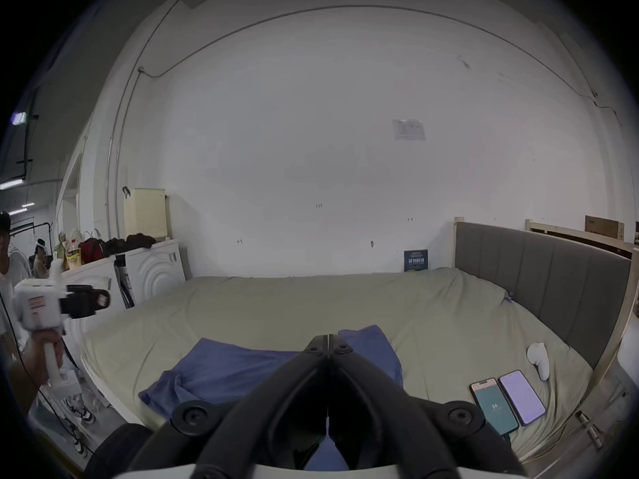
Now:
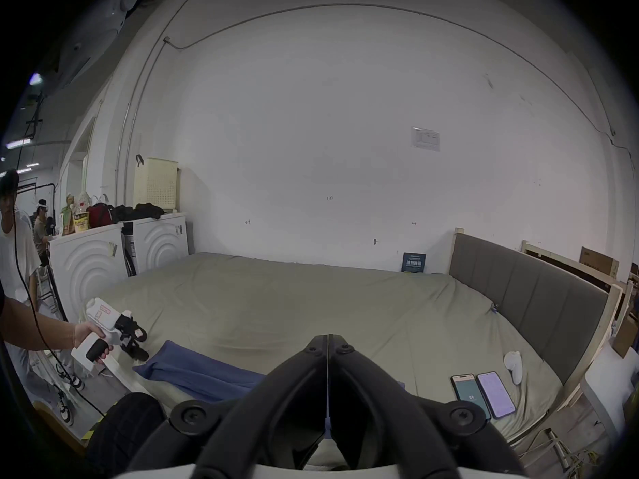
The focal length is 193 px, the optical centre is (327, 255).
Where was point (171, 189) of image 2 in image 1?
[161, 217]
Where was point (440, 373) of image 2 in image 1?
[457, 382]
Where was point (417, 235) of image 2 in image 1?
[415, 230]
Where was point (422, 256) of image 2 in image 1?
[424, 252]
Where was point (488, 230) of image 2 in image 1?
[488, 215]
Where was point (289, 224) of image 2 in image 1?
[281, 238]
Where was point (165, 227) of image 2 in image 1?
[158, 256]
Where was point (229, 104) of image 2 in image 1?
[208, 125]
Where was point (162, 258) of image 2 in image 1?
[159, 287]
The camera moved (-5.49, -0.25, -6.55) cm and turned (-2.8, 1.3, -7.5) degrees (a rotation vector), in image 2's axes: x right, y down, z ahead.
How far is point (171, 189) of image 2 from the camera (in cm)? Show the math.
Same point in image 1: (161, 217)
Lens distortion: too large to triangulate
Depth by eye ≈ 133.7 cm
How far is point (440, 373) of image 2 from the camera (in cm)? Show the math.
Same point in image 1: (457, 382)
Lens distortion: too large to triangulate
Depth by eye ≈ 41.3 cm
